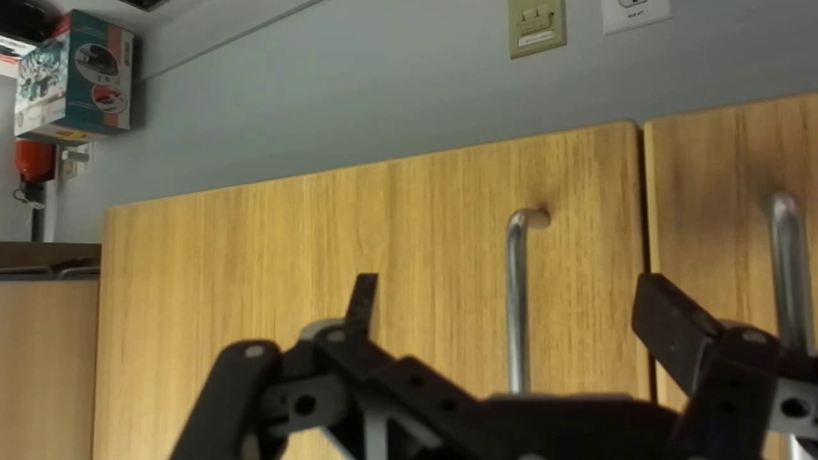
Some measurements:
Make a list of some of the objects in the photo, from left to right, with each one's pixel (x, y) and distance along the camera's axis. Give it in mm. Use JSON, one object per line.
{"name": "red fire extinguisher", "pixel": [34, 161], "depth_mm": 1414}
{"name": "wooden cabinet", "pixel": [48, 335], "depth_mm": 412}
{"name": "teal cardboard box", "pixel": [74, 89], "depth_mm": 1037}
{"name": "wooden cabinet", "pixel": [186, 278], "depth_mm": 357}
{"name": "beige wall plate", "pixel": [535, 26], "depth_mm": 585}
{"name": "wooden cabinet", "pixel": [710, 174], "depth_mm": 168}

